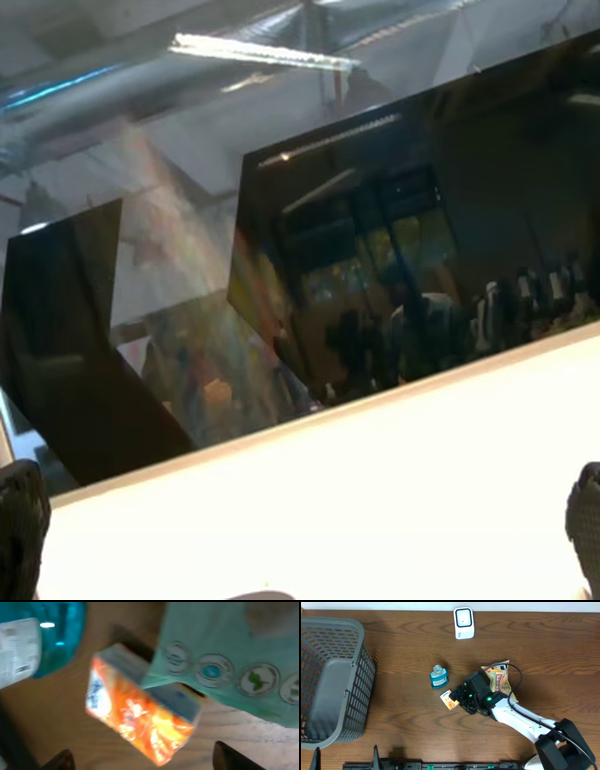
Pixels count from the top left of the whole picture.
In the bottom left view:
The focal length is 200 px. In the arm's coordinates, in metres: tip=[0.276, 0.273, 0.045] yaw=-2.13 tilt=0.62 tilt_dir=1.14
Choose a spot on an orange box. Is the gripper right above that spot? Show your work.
Orange box: at (142, 709)
Spot straight below the gripper: (164, 733)
Gap right in the picture ≈ -0.015 m
Gap up in the picture ≈ 0.011 m
Picture right, in the arm's axes = (cos(yaw), sin(yaw)) = (cos(-2.13), sin(-2.13)) = (-0.531, -0.848)
Picture up, in the arm's axes = (-sin(yaw), cos(yaw)) = (0.848, -0.531)
Move = gap right × picture right + gap up × picture up = -0.015 × (-0.531, -0.848) + 0.011 × (0.848, -0.531) = (0.017, 0.007) m
Target = tip + move = (0.276, 0.273) + (0.017, 0.007) = (0.293, 0.280) m
Length of the move = √(0.017² + 0.007²) = 0.018 m
Lined up (within 0.02 m)? 0.018 < 0.02, so yes
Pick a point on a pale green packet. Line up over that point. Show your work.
Pale green packet: at (236, 643)
Spot straight below the gripper: (164, 733)
Gap right in the picture ≈ 0.027 m
Gap up in the picture ≈ 0.058 m
Picture right, in the arm's axes = (cos(yaw), sin(yaw)) = (cos(-2.13), sin(-2.13)) = (-0.531, -0.848)
Picture up, in the arm's axes = (-sin(yaw), cos(yaw)) = (0.848, -0.531)
Move = gap right × picture right + gap up × picture up = 0.027 × (-0.531, -0.848) + 0.058 × (0.848, -0.531) = (0.035, -0.054) m
Target = tip + move = (0.276, 0.273) + (0.035, -0.054) = (0.311, 0.219) m
Length of the move = √(0.035² + (-0.054)²) = 0.064 m
Lined up already (within 0.02 m)? 0.064 ≥ 0.02, so no
